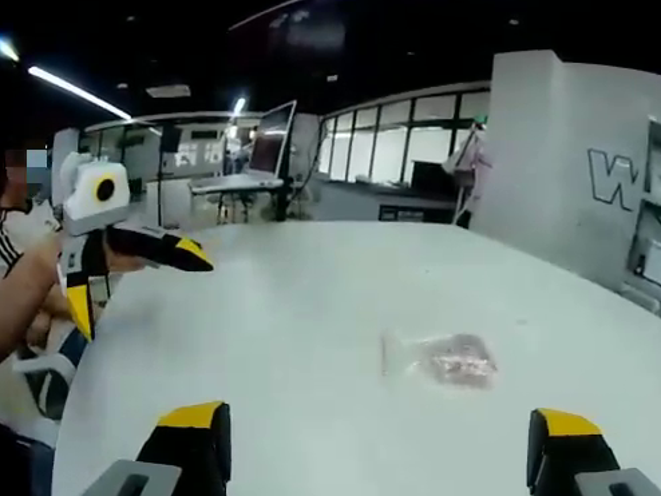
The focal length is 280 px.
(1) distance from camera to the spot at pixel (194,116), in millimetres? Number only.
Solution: 4552
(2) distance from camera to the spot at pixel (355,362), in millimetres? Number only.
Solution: 274
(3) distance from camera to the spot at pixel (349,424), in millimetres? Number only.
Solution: 195
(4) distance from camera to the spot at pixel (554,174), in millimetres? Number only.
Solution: 1902
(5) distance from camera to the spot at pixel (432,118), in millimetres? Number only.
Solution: 3900
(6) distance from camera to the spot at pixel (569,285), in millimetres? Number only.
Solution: 548
